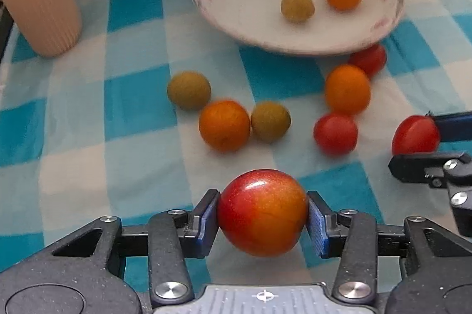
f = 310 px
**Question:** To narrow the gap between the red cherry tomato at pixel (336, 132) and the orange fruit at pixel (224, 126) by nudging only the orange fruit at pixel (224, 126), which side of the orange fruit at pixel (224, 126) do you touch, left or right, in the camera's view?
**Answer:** left

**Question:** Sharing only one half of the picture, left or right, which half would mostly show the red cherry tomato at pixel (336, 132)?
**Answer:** right

